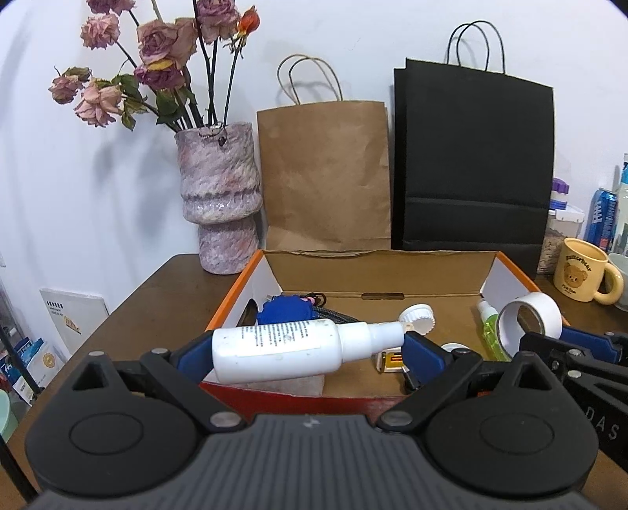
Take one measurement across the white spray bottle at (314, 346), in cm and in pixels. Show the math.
True size ≈ 2.6 cm
Opposite edges: (312, 320), (317, 375)
Apparent size = √((317 − 312)² + (375 − 320)²) = 55 px
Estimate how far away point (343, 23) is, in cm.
37.6
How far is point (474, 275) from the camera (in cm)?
36.6
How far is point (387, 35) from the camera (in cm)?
37.7
